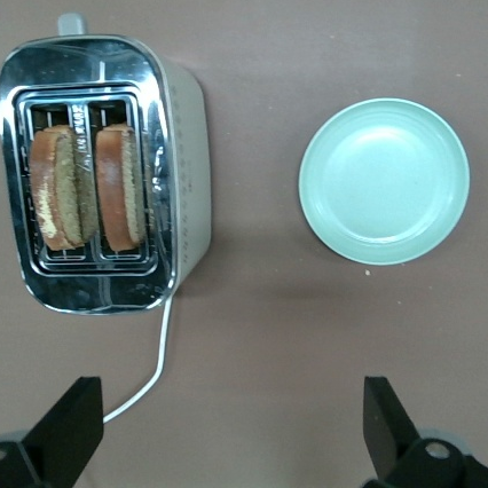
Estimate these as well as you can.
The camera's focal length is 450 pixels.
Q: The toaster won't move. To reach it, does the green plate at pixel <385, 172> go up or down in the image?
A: Up
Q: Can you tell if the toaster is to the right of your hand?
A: No
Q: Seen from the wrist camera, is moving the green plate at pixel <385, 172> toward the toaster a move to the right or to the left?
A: Left
